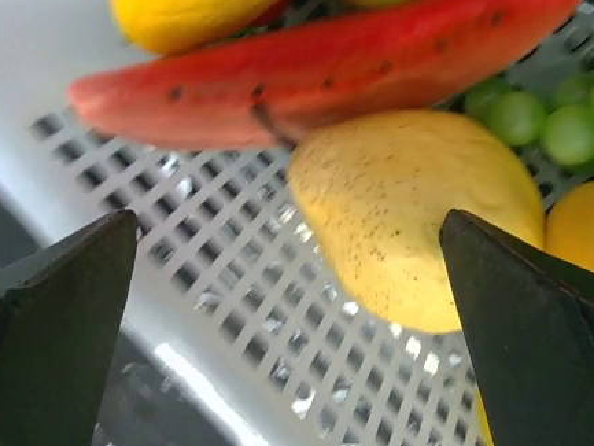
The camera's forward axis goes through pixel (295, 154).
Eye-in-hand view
<question>The camera defines the axes x right, y down, z forward. What's the position of the red watermelon slice relative to it in centimeters?</question>
<answer>(1.1, -2.6, 15.9)</answer>
<question>Hey, could you tell me where the speckled yellow lemon sits relative to the gripper camera? Give me x, y, z in centimeters, with the axes defined as x right, y down, z forward.</question>
<answer>(3.4, 1.6, 15.3)</answer>
